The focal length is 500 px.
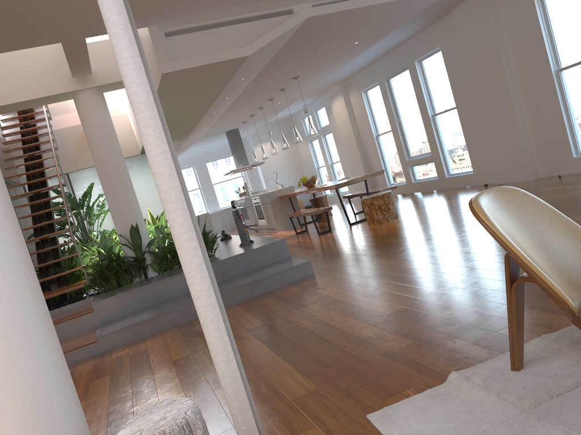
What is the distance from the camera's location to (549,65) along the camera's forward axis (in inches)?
251

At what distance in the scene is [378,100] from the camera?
1048cm

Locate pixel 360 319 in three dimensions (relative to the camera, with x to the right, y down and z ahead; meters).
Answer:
(0.45, 0.65, 3.23)

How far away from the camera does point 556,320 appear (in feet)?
7.75

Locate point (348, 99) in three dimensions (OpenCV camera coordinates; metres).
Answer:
(1.30, -2.67, 11.35)

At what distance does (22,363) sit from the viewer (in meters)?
1.55

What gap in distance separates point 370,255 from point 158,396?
2.81m

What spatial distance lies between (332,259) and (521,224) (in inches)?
148

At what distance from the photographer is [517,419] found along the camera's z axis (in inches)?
65.9

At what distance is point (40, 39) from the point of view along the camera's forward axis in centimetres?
423

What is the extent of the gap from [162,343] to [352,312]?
5.45ft

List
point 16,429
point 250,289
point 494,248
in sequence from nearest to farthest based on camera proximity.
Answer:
point 16,429
point 494,248
point 250,289

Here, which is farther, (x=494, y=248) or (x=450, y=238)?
(x=450, y=238)

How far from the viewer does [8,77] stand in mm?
5277

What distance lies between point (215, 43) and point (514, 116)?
4.35 m

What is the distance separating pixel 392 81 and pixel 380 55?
0.61 metres

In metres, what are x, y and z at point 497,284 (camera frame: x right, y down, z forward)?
(1.28, 0.41, 3.12)

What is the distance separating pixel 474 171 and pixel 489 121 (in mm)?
1072

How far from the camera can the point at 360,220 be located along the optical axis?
8.05m

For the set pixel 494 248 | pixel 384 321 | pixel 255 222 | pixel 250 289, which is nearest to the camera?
pixel 384 321

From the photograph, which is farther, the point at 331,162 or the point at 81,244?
the point at 331,162

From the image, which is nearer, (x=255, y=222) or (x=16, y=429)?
(x=16, y=429)

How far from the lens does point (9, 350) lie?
1.53m
